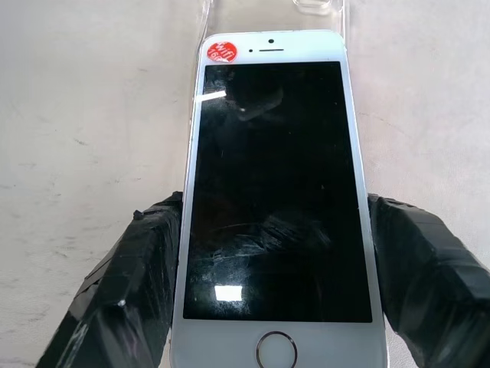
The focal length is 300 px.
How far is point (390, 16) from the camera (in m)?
0.141
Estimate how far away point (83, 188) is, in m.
0.117
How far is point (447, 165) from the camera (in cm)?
12.5
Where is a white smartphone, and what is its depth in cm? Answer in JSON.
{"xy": [278, 291], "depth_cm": 8.2}
